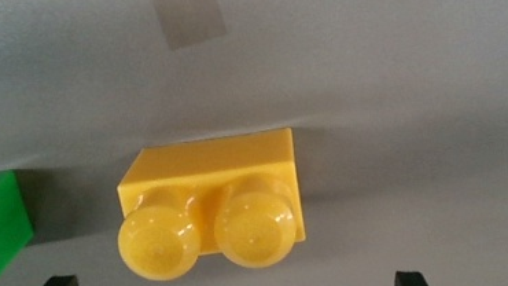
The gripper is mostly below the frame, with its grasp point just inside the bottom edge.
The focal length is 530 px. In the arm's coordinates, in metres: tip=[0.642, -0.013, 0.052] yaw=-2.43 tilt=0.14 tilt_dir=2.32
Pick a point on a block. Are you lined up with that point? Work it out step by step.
Block: at (197, 200)
Where the gripper would land: (241, 270)
Error right in the picture ~ -0.015 m
Error up in the picture ~ 0.017 m
Picture right, in the arm's axes = (cos(yaw), sin(yaw)) = (cos(-2.43), sin(-2.43)) = (-0.757, -0.653)
Picture up, in the arm's axes = (-sin(yaw), cos(yaw)) = (0.653, -0.757)
Move = error right * picture right + error up * picture up = -0.015 * (-0.757, -0.653) + 0.017 * (0.653, -0.757) = (0.022, -0.003) m
New position = tip + move = (0.642, -0.013) + (0.022, -0.003) = (0.664, -0.016) m
Length of the move = sqrt(0.022**2 + (-0.003)**2) = 0.022 m
Lined up (within 0.02 m)? 0.022 >= 0.02, so no
